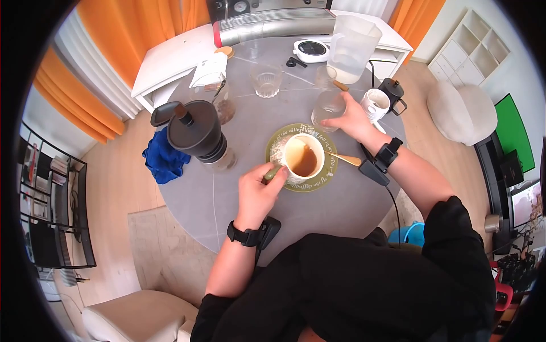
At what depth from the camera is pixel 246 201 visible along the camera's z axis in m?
0.283

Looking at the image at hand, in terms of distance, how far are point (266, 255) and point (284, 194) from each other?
14.1cm

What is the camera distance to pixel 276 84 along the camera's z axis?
447 millimetres

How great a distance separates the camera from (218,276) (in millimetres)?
290

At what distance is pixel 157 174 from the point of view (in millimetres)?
363

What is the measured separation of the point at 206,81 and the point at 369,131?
47.7cm

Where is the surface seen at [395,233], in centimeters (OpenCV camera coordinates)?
(65.0, 34.5, 86.7)

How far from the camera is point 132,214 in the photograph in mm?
915

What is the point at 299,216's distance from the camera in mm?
380

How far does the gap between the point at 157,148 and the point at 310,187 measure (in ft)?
1.227

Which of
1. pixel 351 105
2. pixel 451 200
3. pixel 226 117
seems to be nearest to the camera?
pixel 451 200

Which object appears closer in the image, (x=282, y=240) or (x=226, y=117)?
(x=282, y=240)

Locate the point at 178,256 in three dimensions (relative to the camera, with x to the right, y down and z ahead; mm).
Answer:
(-665, 494, 849)

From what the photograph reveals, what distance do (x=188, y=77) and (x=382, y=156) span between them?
64.4cm

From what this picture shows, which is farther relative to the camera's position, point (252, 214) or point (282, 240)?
point (282, 240)

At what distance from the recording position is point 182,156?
15.35 inches

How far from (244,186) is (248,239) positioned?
0.092 metres

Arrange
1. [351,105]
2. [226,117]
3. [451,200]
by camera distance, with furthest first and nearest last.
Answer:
[226,117] → [351,105] → [451,200]

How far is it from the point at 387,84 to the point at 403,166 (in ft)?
0.858

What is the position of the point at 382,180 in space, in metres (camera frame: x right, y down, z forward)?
(0.197, 0.009, 0.326)

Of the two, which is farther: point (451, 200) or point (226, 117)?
point (226, 117)

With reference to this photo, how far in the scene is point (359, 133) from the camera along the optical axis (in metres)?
0.329

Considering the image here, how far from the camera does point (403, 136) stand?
0.447 meters
